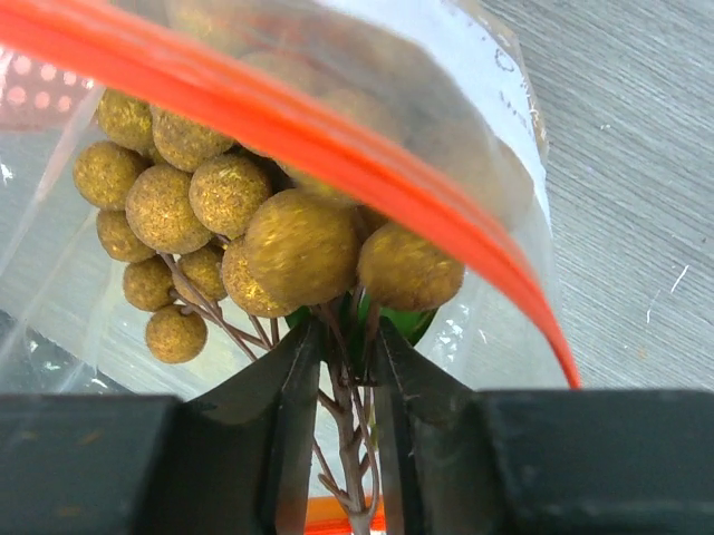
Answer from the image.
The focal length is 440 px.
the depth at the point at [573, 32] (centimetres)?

22.8

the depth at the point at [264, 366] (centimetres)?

9.9

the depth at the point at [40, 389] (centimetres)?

33.2

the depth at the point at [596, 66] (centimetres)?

23.0

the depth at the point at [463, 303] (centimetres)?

27.0

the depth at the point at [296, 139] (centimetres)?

8.9

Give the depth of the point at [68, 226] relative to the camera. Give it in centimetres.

29.8

